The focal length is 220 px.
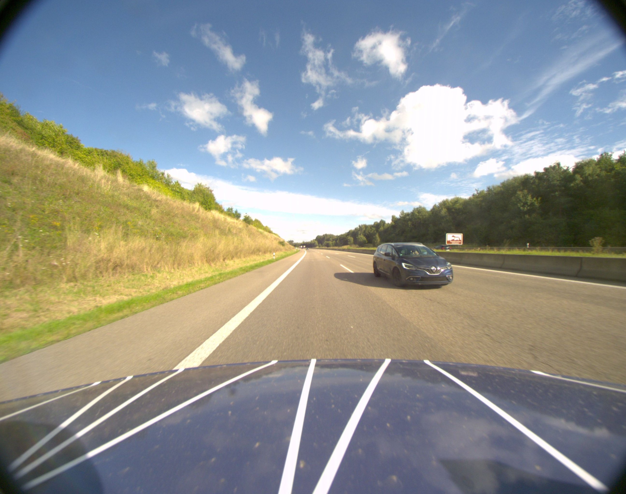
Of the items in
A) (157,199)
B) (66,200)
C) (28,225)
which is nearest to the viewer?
(28,225)

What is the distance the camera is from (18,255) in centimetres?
675

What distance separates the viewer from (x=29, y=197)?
10743mm

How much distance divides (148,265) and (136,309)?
590 centimetres

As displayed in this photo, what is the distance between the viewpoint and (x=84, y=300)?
7179 millimetres

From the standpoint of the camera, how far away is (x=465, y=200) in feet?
256

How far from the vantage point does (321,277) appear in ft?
38.6

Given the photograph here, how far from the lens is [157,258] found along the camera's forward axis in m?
11.9

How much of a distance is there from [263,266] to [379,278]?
11.9 meters

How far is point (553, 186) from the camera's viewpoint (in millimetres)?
45135

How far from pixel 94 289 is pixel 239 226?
4031 centimetres

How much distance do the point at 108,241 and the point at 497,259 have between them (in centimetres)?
2038

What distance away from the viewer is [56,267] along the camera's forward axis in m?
7.50

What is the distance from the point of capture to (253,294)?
26.6 feet

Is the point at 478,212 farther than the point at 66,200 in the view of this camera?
Yes

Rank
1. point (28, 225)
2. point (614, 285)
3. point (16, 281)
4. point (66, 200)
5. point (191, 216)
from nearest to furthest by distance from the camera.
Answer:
point (16, 281), point (614, 285), point (28, 225), point (66, 200), point (191, 216)

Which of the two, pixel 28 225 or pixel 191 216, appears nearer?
pixel 28 225

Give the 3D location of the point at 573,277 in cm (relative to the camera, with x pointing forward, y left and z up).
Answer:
(895, -1056, -115)

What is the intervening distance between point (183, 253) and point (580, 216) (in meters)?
59.3

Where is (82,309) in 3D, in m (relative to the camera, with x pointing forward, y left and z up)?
(6.73, 7.09, -1.83)

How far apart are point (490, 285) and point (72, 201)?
21996 millimetres

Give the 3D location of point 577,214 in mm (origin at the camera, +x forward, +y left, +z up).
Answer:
(40597, -48596, 6385)
